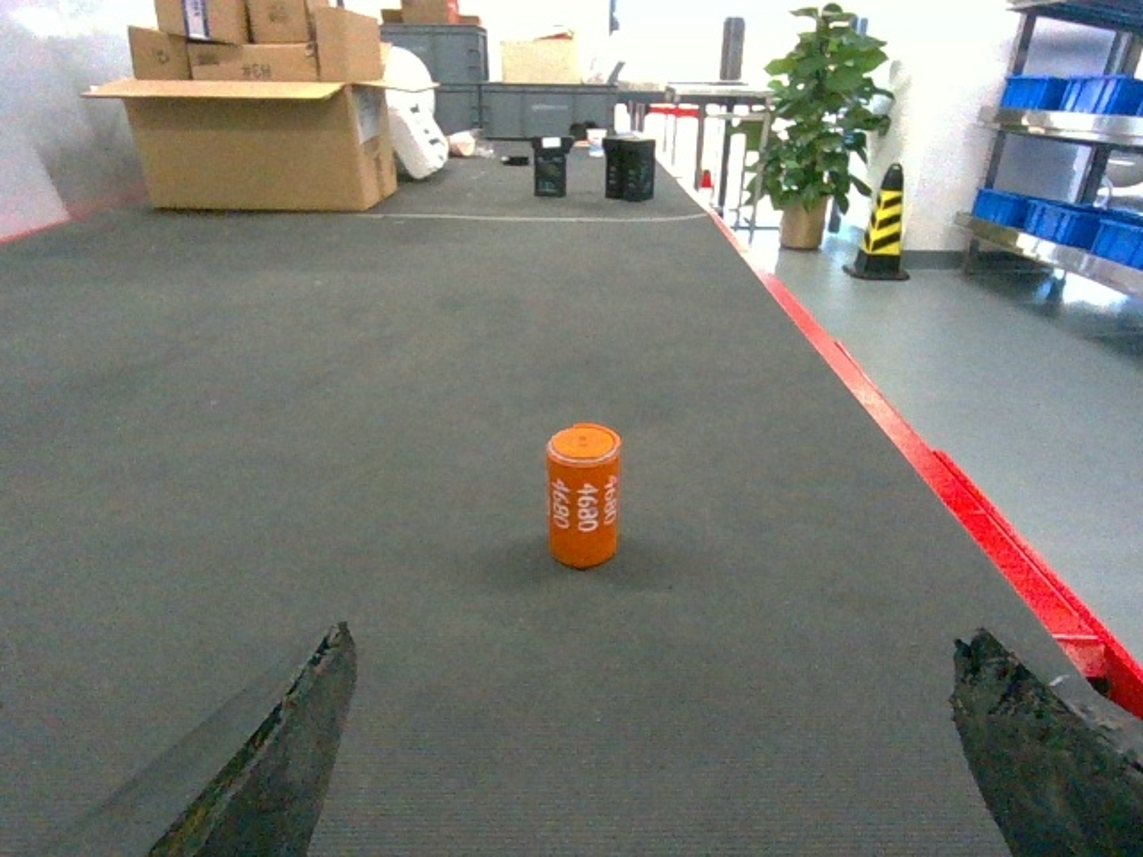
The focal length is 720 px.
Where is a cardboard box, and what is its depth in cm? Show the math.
Position in the image: (161, 58)
Endpoints: (131, 53), (186, 53)
Size in the image = 186 − 131 = 55 px
Physical size ≈ 11.4 cm
Depth = focal length × physical size / size in the image = 720 × 11.4 / 55 = 149.2 cm
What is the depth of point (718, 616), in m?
0.42
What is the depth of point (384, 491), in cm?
53.5
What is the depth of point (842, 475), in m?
0.57
